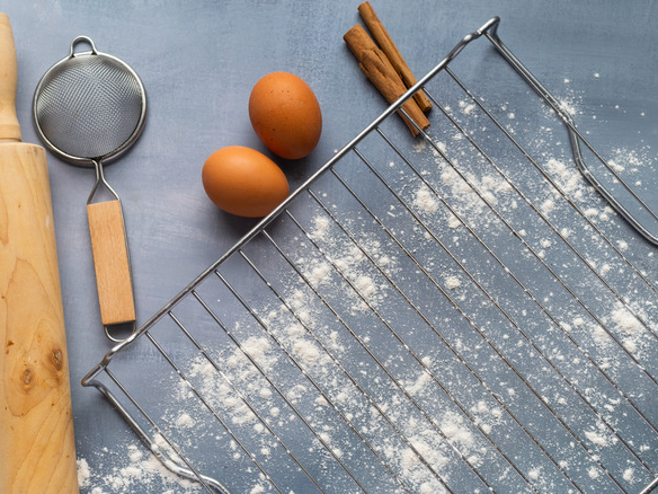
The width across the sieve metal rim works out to seventy-nine millimetres.
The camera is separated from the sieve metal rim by five hundred ninety-five millimetres.
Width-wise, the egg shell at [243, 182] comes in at forty-three millimetres.
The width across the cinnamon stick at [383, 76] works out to seventeen millimetres.
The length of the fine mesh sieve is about two hundred nine millimetres.
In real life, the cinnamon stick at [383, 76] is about eighty-three millimetres long.
